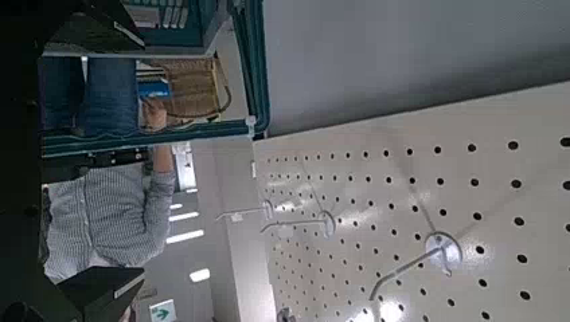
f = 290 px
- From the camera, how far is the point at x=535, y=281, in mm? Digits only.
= 214
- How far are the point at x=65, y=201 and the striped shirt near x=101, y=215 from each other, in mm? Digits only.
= 130
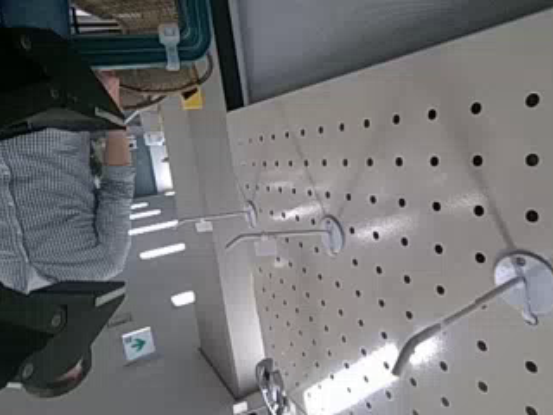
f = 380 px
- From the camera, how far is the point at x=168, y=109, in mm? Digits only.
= 2523
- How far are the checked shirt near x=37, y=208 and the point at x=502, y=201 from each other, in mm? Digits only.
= 1220
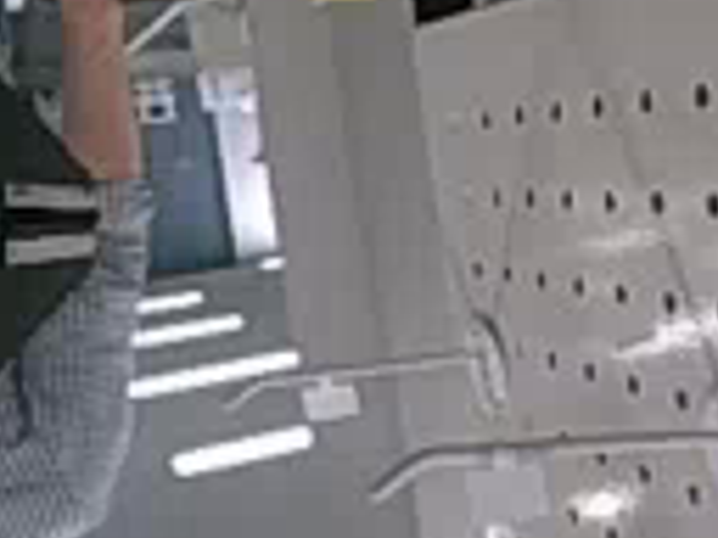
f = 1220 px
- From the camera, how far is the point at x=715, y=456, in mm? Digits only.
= 326
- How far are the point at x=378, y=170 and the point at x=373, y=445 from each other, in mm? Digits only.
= 558
